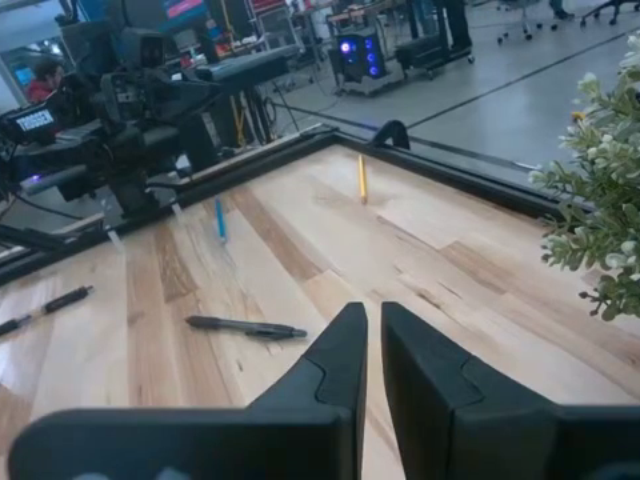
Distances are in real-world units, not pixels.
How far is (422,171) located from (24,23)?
4694mm

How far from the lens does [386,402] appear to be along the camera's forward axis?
285 millimetres

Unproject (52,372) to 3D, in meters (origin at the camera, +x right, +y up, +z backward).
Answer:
(-0.263, -0.130, -0.427)

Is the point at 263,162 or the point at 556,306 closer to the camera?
the point at 556,306

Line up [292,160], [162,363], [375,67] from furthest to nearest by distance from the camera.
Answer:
[375,67]
[292,160]
[162,363]

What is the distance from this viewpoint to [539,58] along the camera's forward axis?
13.789 feet

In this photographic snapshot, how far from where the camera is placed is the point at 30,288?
2.054ft

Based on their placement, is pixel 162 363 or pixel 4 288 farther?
pixel 4 288

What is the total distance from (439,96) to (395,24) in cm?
132.9

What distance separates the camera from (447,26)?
15.252ft

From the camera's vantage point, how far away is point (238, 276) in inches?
19.25

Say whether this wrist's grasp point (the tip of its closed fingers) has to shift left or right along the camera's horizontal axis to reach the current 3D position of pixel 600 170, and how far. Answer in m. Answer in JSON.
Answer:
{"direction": "right", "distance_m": 0.108}

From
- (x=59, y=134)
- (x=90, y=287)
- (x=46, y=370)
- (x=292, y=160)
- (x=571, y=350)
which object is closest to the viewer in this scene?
(x=571, y=350)

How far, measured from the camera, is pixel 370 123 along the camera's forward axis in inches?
153.83

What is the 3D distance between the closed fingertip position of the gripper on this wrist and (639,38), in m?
0.181

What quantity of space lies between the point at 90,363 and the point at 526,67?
460.4 centimetres

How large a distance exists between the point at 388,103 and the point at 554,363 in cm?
432.7

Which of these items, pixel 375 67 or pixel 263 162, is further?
pixel 375 67

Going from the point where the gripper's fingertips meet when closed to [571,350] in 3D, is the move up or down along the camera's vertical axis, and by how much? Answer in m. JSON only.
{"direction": "down", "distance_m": 0.053}

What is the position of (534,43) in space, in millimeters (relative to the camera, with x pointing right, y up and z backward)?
(2394, 2202, -4769)

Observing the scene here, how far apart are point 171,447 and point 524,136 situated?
3175mm

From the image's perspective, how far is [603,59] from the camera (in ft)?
12.176

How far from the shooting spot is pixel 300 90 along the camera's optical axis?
5.446 meters

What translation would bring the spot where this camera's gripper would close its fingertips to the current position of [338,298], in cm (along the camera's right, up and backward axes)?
(0.4, -3.4, -29.2)

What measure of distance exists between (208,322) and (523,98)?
371.3 cm

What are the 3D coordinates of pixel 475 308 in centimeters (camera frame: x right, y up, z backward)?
(12.2, -5.4, -33.7)

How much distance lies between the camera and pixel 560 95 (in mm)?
3277
